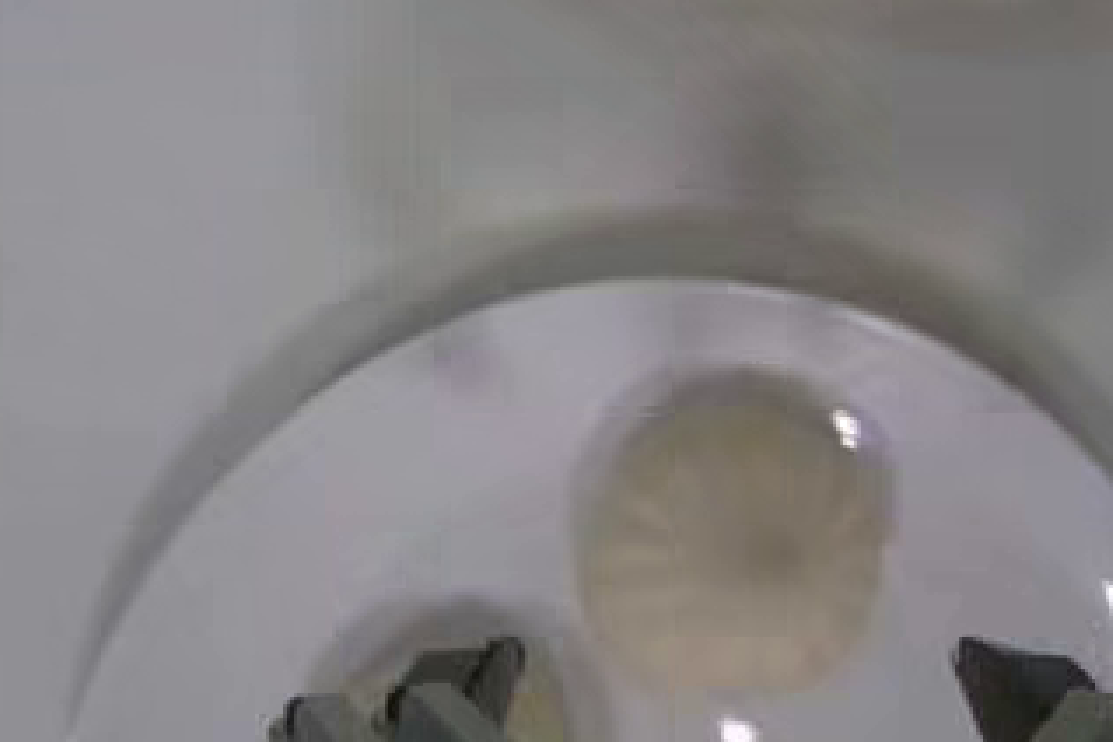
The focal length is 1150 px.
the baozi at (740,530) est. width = 0.086 metres
